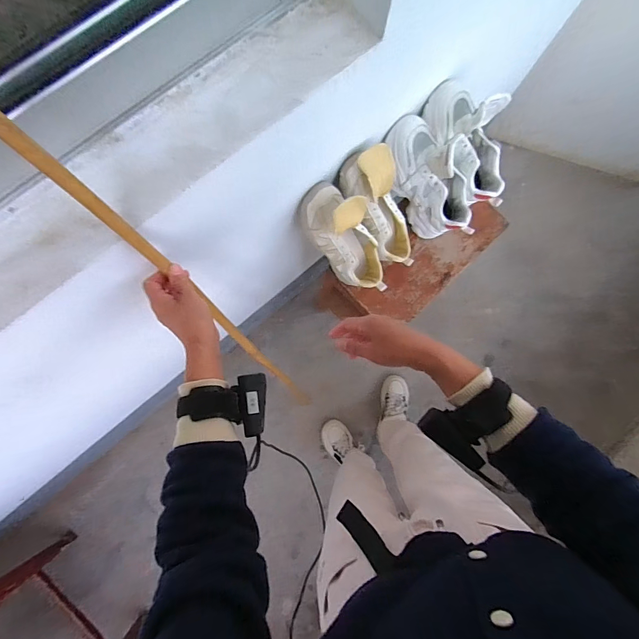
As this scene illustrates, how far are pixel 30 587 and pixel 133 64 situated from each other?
4.903 ft

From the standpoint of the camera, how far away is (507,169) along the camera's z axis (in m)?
1.335

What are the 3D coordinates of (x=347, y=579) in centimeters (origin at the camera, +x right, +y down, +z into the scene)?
(3.4, 31.1, 42.7)

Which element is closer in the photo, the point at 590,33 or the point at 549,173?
the point at 590,33

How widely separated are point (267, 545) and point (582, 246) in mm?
1472

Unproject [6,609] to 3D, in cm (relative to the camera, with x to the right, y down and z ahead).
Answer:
(-92.2, 85.2, 105.0)

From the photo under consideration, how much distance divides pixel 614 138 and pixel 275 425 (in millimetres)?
1497

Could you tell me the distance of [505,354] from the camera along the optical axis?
130.8cm

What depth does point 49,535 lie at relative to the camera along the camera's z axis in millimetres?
1153

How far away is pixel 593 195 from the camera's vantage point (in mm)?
1368

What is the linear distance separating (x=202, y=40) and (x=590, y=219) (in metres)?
1.555

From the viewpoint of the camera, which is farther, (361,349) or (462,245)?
(462,245)

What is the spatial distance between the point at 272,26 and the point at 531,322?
135.6 cm

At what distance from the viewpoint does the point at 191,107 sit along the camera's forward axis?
16.22 inches

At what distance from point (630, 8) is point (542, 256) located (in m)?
0.718

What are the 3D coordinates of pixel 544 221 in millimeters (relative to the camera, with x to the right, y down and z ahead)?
(888, -387, 1408)

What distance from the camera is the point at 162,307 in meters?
0.428

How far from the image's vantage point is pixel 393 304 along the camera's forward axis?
785 mm

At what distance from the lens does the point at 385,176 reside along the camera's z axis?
63.5 cm

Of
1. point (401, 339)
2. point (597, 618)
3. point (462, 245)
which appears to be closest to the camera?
point (597, 618)

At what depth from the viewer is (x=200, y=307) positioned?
0.423 meters

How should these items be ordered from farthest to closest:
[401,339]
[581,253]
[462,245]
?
[581,253] > [462,245] > [401,339]
